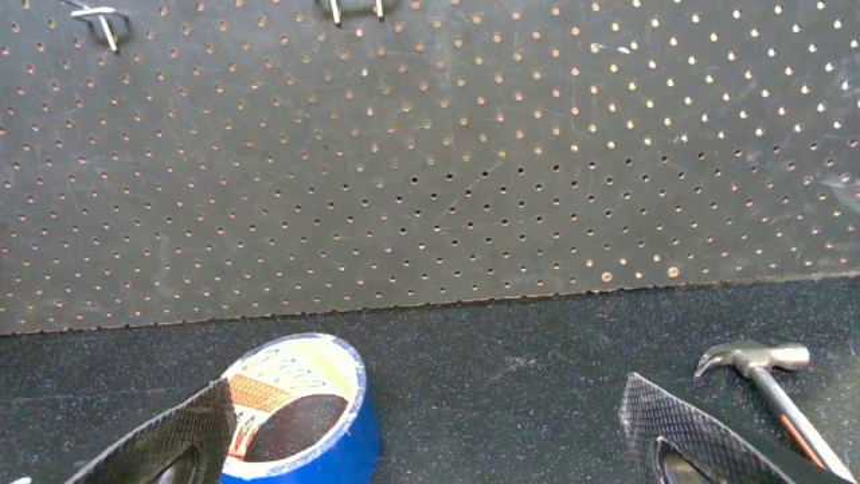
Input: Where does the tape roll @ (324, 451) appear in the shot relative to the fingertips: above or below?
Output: below
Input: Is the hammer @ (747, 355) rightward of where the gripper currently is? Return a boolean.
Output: true
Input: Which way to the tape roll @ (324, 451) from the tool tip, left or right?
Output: left
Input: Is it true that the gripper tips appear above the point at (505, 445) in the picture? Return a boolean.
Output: true
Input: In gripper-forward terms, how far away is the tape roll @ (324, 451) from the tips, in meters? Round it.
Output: 0.06 m
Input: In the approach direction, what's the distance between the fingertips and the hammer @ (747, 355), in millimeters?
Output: 131 mm
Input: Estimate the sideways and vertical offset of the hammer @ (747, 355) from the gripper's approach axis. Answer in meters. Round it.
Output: right by 0.19 m, then down by 0.11 m
